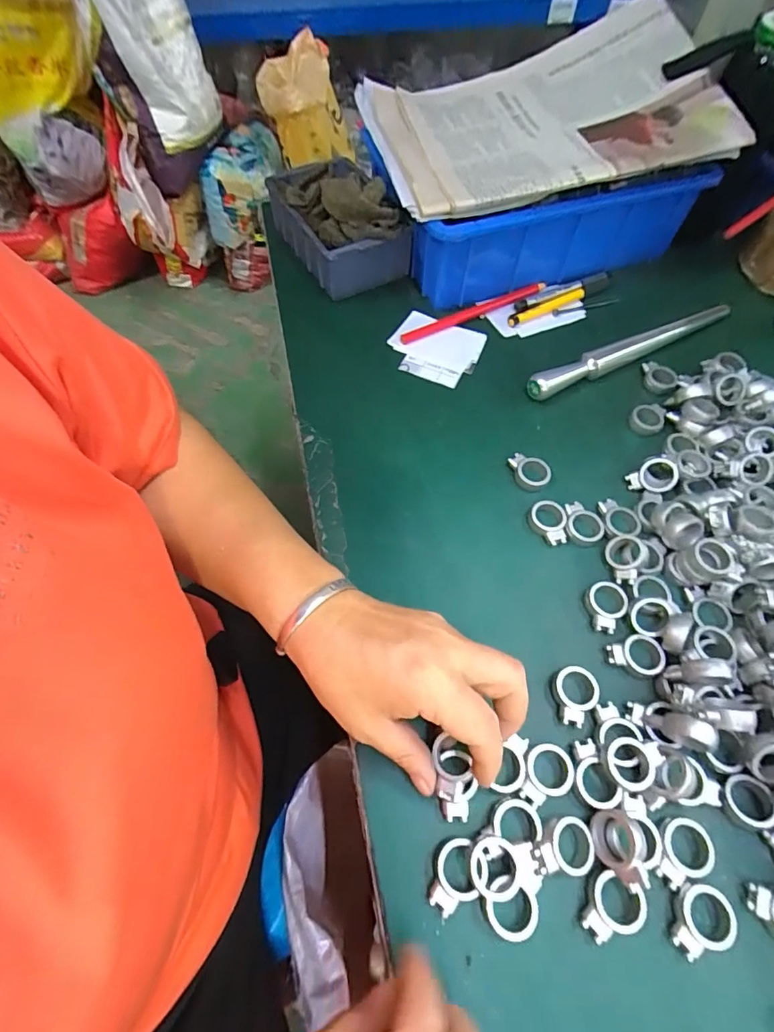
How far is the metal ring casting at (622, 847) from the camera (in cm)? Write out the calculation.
Edges: (612, 809), (629, 884)
Physical span ≈ 4.0 cm
Span in pixels = √((629 - 612)² + (884 - 809)²) = 77 px
Focal length ≈ 470 px
Depth = focal length × physical span / span in pixels = 470 × 4.0 / 77 = 24.4 cm
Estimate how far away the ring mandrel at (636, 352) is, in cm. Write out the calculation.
Edges: (527, 393), (730, 308)
Physical span ≈ 19.6 cm
Span in pixels = √((730 - 527)² + (393 - 308)²) = 220 px
Depth = focal length × physical span / span in pixels = 470 × 19.6 / 220 = 41.9 cm
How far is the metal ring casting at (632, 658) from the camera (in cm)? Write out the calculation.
Edges: (606, 646), (664, 669)
Physical span ≈ 4.0 cm
Span in pixels = √((664 - 606)² + (669 - 646)²) = 62 px
Depth = focal length × physical span / span in pixels = 470 × 4.0 / 62 = 30.3 cm
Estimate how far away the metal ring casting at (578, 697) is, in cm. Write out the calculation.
Edges: (577, 665), (577, 728)
Physical span ≈ 3.8 cm
Span in pixels = 728 - 665 = 63 px
Depth = focal length × physical span / span in pixels = 470 × 3.8 / 63 = 28.3 cm
